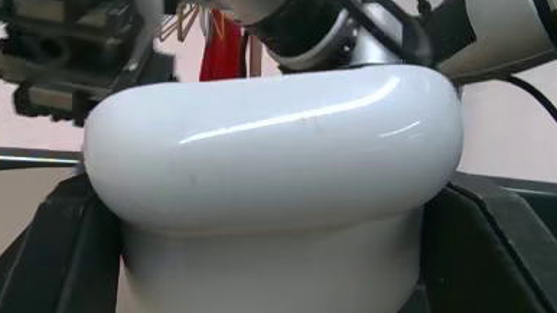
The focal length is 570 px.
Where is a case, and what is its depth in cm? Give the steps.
Pixel: (277, 166)
Edges: (122, 220), (437, 192)
Apparent size = sqrt((437 - 122)^2 + (220 - 192)^2) = 316 px
Physical size ≈ 4.5 cm
Distance = focal length * physical size / apparent size = 570 * 4.5 / 316 = 8.1 cm
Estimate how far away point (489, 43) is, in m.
0.345
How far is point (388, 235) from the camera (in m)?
0.088
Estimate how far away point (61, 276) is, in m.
0.067
